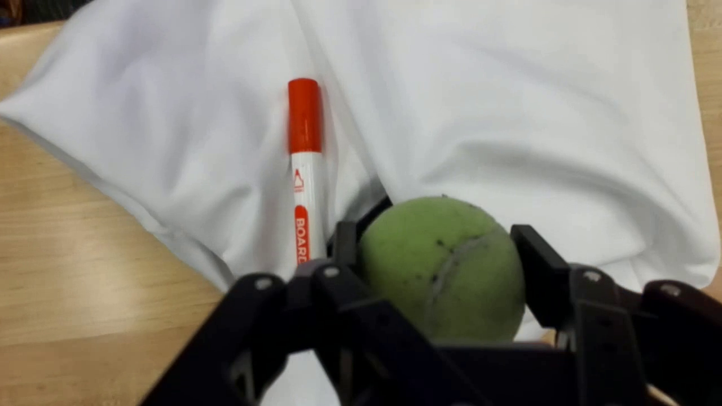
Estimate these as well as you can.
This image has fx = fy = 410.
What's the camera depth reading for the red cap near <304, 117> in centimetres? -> ~21 centimetres
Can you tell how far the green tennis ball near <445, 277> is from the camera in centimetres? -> ~13 centimetres
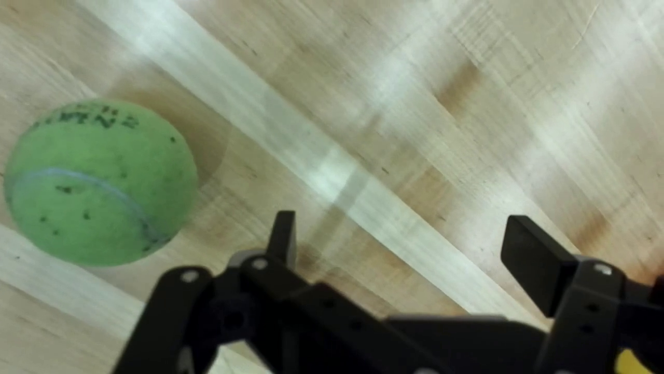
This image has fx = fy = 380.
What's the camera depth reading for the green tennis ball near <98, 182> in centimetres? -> ~12 centimetres
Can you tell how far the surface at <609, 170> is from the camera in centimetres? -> ~24 centimetres
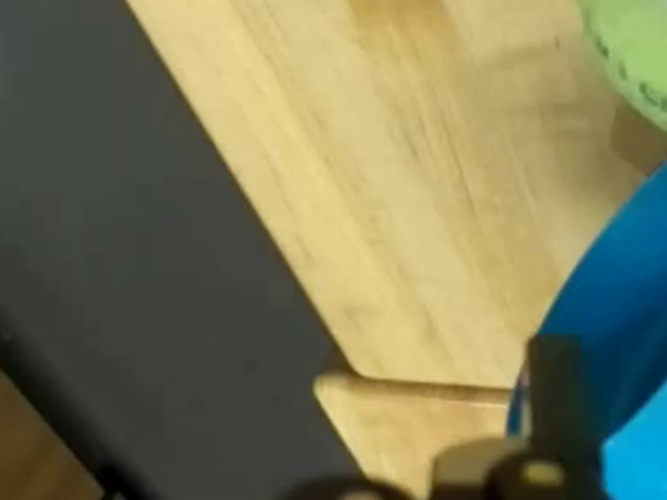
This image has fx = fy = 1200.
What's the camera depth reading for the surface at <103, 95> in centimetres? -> ~193 centimetres
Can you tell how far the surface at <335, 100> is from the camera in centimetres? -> ~33 centimetres
